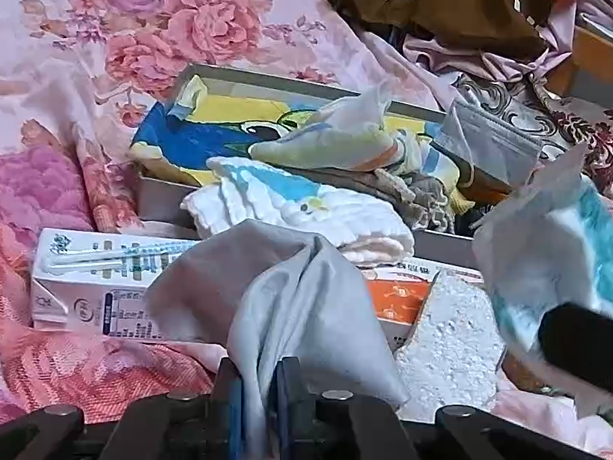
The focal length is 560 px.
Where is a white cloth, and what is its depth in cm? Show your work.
Position in the image: (363, 226)
Opposite edges: (192, 191), (411, 232)
Size in the image = sqrt((411 - 192)^2 + (232 - 191)^2) = 223 px
True size ≈ 14.3 cm
Distance from the camera = focal length * true size / size in the image = 560 * 14.3 / 223 = 35.9 cm
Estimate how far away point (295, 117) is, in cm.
58.9
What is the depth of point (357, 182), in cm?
40.7
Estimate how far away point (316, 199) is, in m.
0.359
